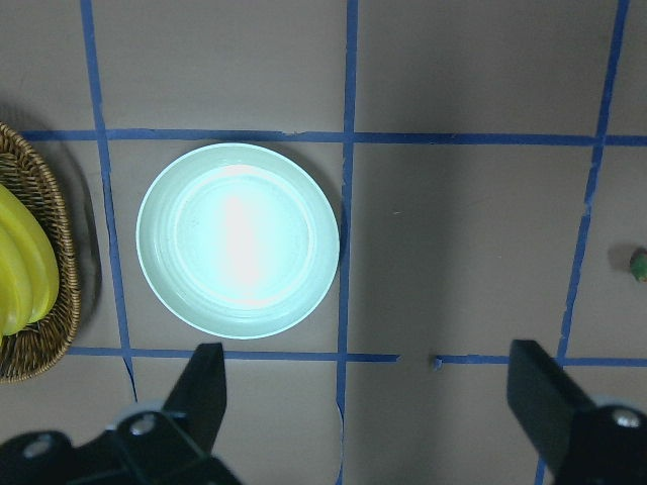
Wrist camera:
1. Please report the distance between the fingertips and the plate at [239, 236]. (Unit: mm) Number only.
334
